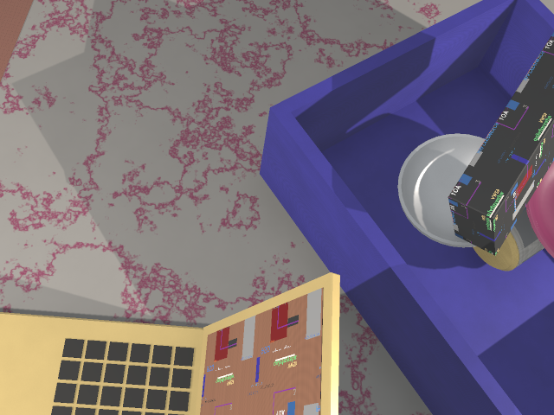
* **distance from camera to point (x=283, y=298):** 51.5 centimetres
* **nearest to cam (point (x=489, y=159)|point (x=338, y=165)):** point (x=489, y=159)
* **closer one (point (x=373, y=22), point (x=349, y=247)):** point (x=349, y=247)
* **point (x=110, y=306) to point (x=57, y=338) straight line:** 5.4 centimetres
* **point (x=57, y=338) distance from lens:** 59.6 centimetres
* **3D distance between point (x=489, y=159) and point (x=349, y=247):** 13.9 centimetres
* **distance camera to point (x=110, y=306):** 62.5 centimetres
* **measured distance point (x=338, y=165) to point (x=283, y=298):** 23.1 centimetres
